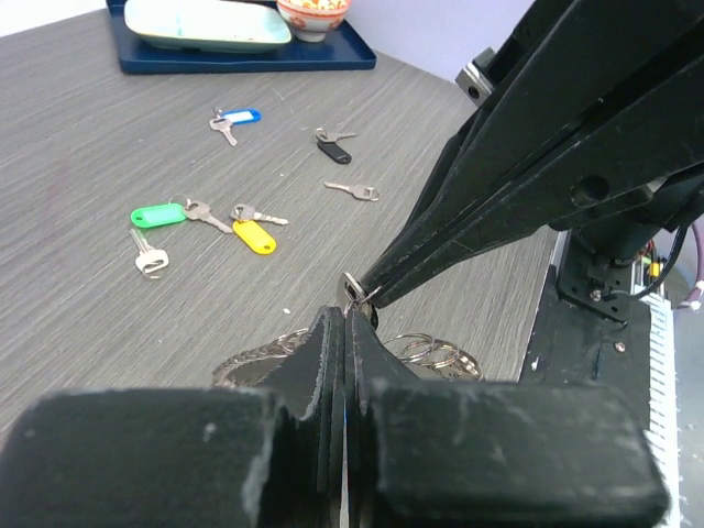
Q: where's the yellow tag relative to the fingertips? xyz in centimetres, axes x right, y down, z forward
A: [-8.9, -4.9, 24.1]
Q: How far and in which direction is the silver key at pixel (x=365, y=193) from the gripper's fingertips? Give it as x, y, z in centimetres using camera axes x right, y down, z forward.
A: [1.7, -9.6, 31.1]
